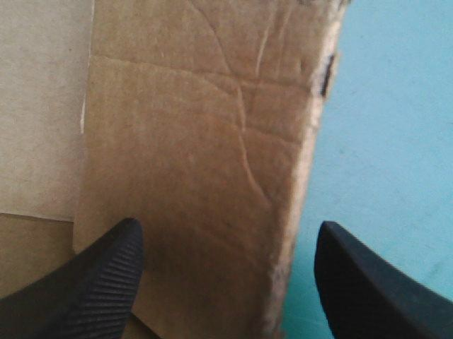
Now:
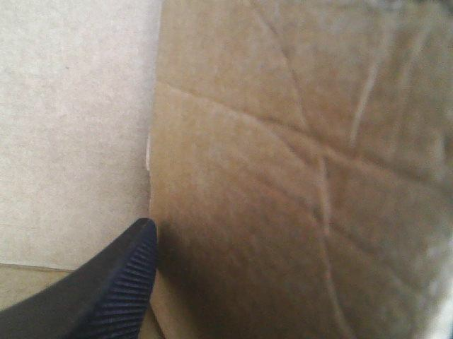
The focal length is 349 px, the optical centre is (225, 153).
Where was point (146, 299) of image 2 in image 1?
on the gripper
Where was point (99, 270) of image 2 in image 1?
on the gripper
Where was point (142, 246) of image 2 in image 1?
on the gripper
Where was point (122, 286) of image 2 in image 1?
on the gripper
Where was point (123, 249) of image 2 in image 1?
on the gripper
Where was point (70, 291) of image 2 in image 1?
on the gripper
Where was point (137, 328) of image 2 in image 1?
on the gripper
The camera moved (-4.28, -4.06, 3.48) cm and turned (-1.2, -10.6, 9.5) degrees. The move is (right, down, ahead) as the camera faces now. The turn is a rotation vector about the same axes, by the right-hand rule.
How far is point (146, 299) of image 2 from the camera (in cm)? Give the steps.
Match in image 1: it moves with the camera, so can't triangulate
Depth by eye ≈ 11.1 cm
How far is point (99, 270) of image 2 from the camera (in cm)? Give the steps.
Match in image 1: it moves with the camera, so can't triangulate
Depth by eye ≈ 8.4 cm
